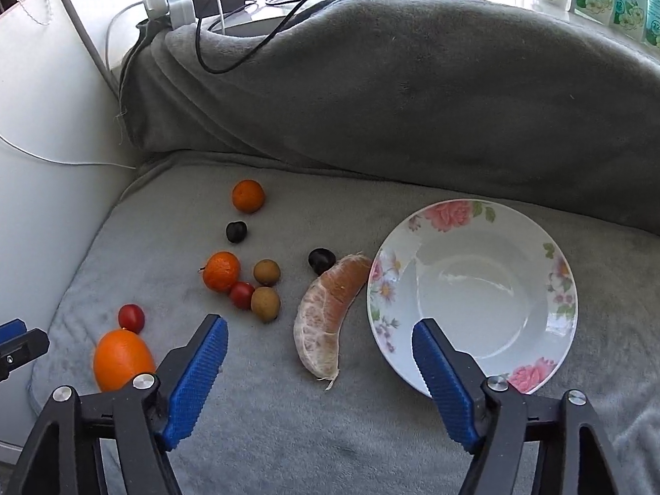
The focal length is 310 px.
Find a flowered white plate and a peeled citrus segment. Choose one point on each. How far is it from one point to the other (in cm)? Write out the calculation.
Flowered white plate: at (488, 286), depth ≈ 23.5 cm
Peeled citrus segment: at (324, 320), depth ≈ 24.3 cm
Difference across the image ≈ 14.6 cm
Depth difference = 24.3 - 23.5 = 0.8 cm
Straight-line distance = sqrt(difference across the image^2 + depth difference^2) = sqrt(14.6^2 + 0.8^2) = 14.6 cm
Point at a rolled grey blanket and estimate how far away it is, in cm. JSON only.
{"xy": [414, 93], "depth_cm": 22.3}
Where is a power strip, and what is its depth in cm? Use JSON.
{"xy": [171, 3], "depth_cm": 25.3}
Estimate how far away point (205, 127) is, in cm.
37.1
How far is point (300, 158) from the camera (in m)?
0.358
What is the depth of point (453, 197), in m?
0.299
